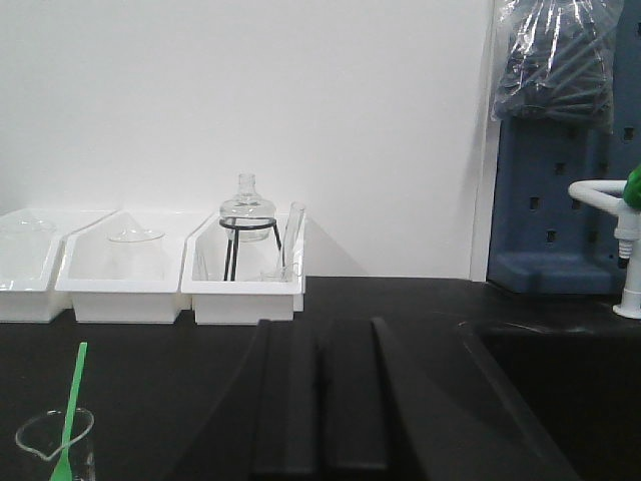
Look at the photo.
Prompt: Would you say the point at column 579, row 114 or the point at column 115, row 282 is farther from the camera?
A) the point at column 115, row 282
B) the point at column 579, row 114
Response: B

Prompt: Give the depth of the point at column 412, row 98 relative to the camera.
A) 240 millimetres
B) 130 millimetres
C) 440 millimetres
D) 808 millimetres
Response: D

Prompt: Find the distance between the blue pegboard near column 560, row 199 and the camera.
A) 1724 millimetres
B) 567 millimetres
C) 821 millimetres
D) 1190 millimetres
Response: C

Prompt: The white tap near column 628, row 222 nearer to the lens than the point at column 478, row 183?
A) No
B) Yes
Response: B

